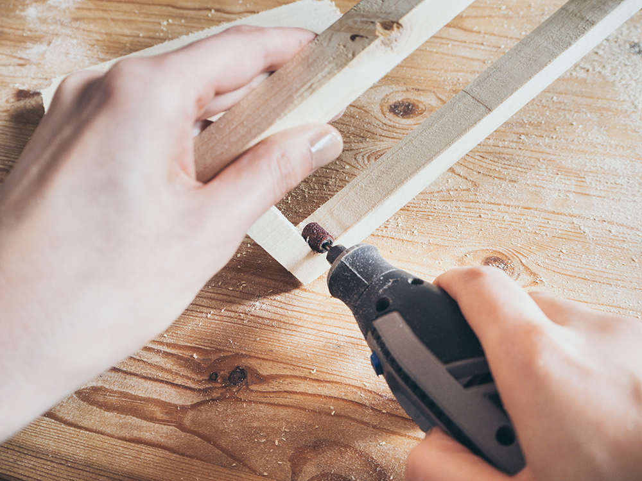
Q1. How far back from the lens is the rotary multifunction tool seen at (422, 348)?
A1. 0.259 m

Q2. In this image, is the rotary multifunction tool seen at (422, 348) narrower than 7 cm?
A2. Yep

